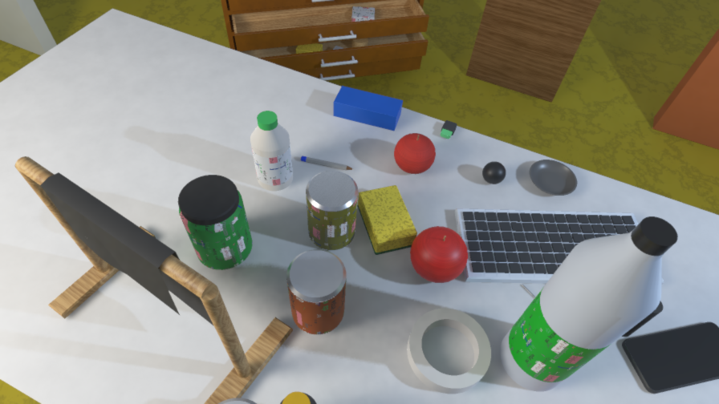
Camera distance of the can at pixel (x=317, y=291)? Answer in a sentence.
It's 565 mm away.
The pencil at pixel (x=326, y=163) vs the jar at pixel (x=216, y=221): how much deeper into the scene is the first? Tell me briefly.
Close to 222 mm.
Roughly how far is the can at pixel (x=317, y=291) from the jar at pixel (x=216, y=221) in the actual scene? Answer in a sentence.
I get 162 mm.
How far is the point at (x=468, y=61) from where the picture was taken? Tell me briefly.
About 2110 mm.
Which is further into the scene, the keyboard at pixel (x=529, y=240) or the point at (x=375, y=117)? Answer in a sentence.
That would be the point at (x=375, y=117).
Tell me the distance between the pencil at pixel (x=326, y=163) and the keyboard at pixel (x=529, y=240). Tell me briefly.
Just about 361 mm.
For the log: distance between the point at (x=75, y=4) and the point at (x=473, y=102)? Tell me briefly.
1916 mm or so.
